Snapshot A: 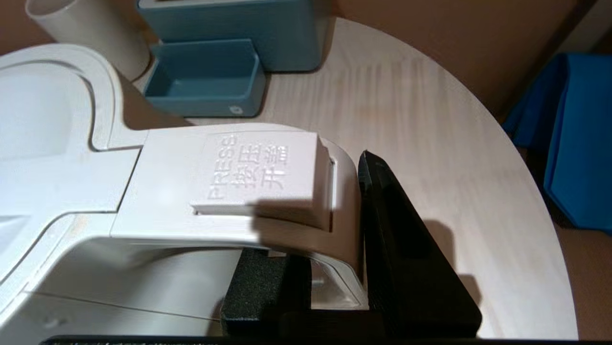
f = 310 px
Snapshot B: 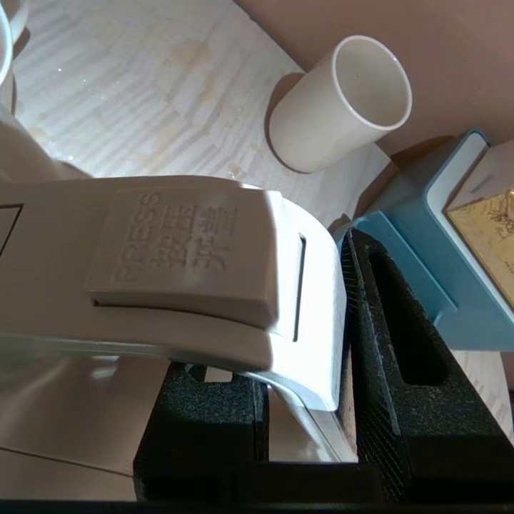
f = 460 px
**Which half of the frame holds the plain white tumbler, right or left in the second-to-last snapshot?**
left

